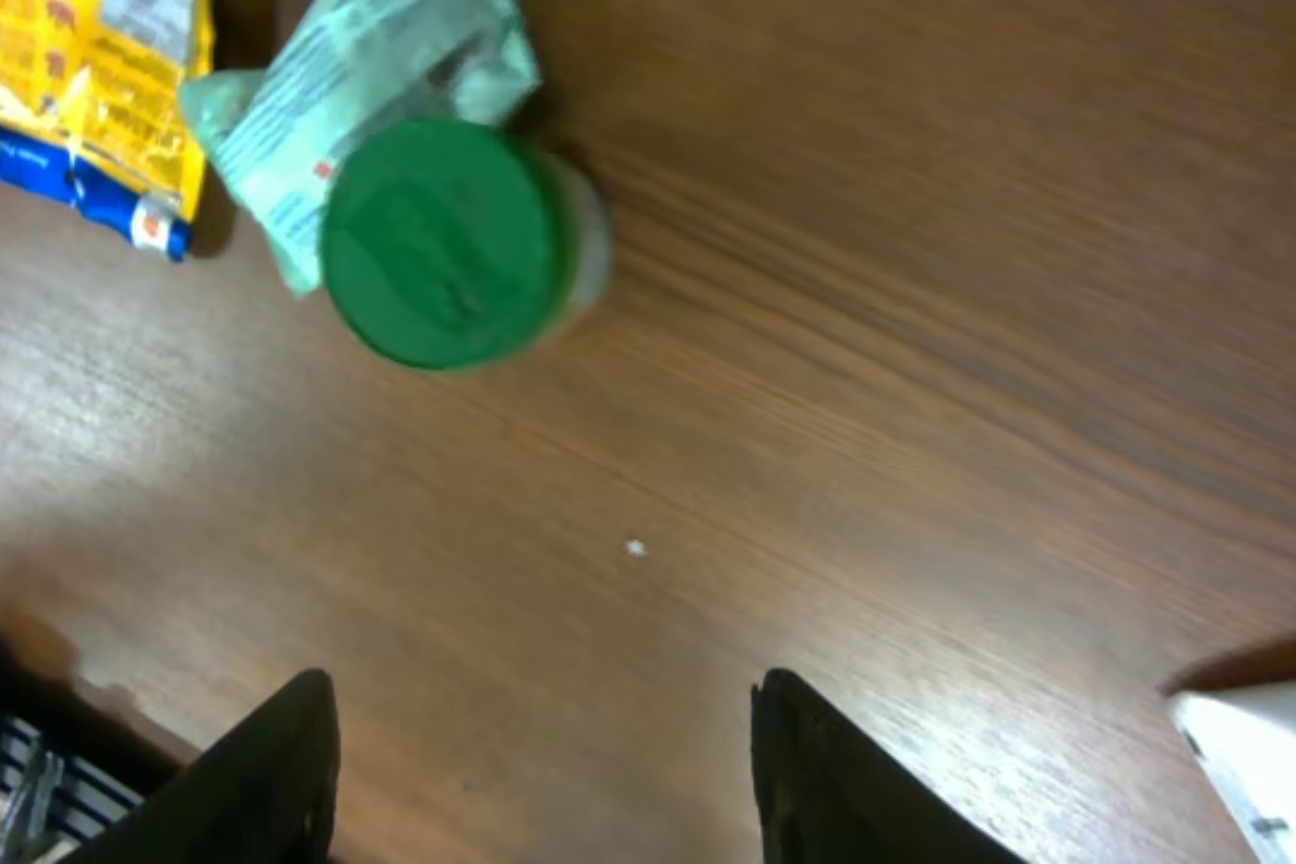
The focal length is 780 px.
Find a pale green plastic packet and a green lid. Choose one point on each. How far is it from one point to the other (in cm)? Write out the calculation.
Pale green plastic packet: pixel (387, 61), depth ≈ 23.9 cm
Green lid: pixel (447, 243), depth ≈ 20.3 cm
Gap in the image plane ≈ 6.9 cm
Depth gap = 23.9 − 20.3 = 3.6 cm
Total distance = √(gap in the image plane² + depth gap²) = √(6.9² + 3.6²) = 7.8 cm
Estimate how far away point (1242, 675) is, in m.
0.24
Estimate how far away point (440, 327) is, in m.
0.21
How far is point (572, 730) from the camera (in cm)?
32.0
